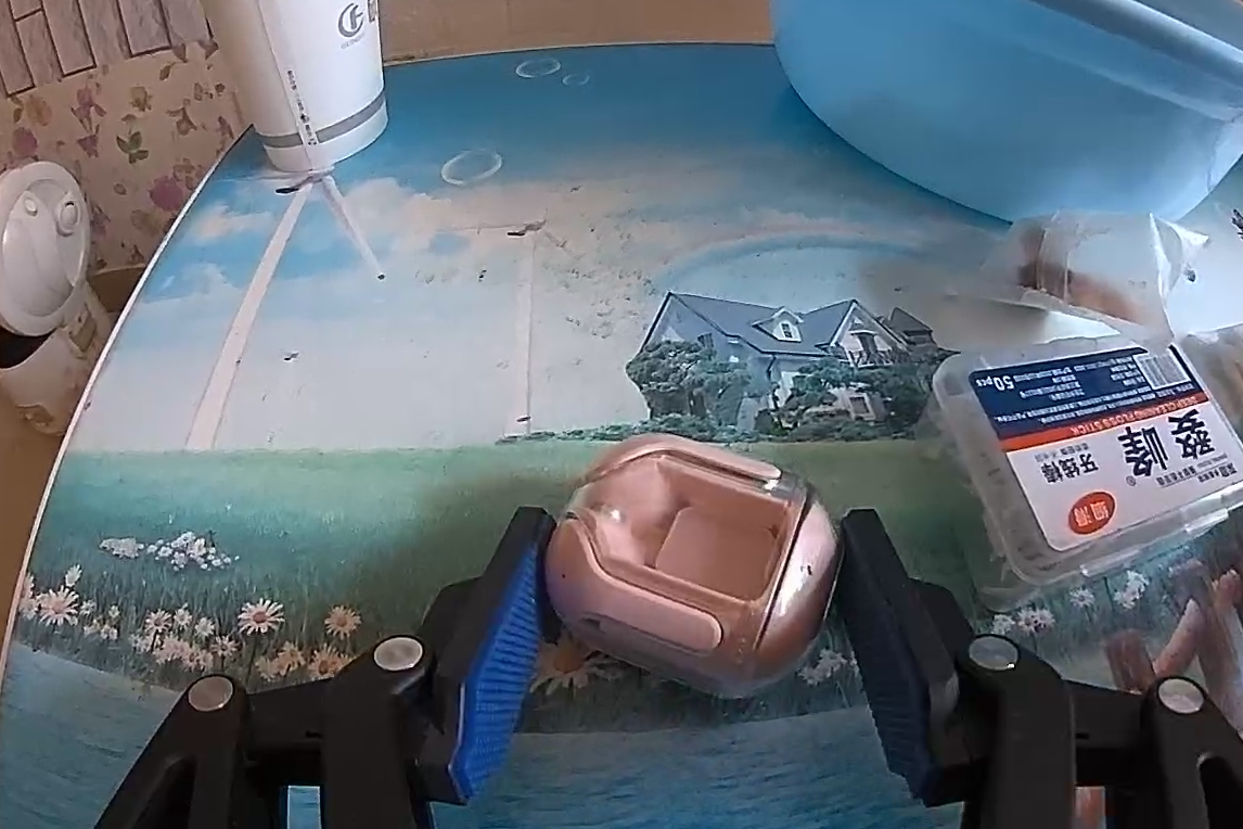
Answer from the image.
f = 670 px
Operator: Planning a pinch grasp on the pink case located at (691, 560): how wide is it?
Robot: 1.8 inches
